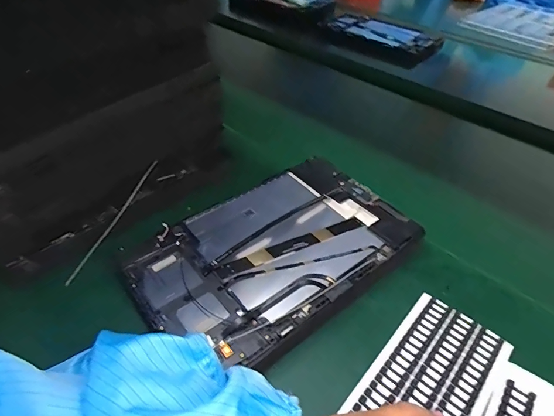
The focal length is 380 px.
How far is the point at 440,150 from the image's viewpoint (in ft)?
4.38

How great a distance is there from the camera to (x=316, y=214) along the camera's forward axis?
1.232 feet

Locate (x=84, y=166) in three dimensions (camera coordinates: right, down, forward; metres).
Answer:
(-0.161, -0.035, 0.318)

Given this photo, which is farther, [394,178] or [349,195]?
[394,178]

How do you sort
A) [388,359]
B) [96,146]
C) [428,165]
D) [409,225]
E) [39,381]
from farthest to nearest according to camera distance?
[428,165] → [409,225] → [96,146] → [388,359] → [39,381]

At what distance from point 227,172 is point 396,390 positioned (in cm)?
28.3

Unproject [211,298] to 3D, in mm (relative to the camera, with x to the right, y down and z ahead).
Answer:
(-51, 70, 295)

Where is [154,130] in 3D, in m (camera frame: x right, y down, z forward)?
(-0.116, -0.073, 0.362)

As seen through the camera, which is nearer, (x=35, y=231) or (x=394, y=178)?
(x=35, y=231)

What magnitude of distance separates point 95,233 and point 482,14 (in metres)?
1.08

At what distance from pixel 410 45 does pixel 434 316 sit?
63.7 cm

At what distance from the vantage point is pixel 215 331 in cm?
27.3

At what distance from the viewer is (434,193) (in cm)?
141.5

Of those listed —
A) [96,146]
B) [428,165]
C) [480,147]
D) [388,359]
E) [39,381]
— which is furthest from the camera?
[428,165]

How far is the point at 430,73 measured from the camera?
54.45 inches

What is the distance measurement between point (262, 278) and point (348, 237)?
0.301 ft

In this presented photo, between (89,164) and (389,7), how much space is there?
47.30 inches

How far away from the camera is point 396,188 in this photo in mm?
1430

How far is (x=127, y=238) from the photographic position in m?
0.37

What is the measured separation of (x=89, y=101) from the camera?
300 mm

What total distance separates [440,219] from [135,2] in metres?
1.32

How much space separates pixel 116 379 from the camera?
196 mm

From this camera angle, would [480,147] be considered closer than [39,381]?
No
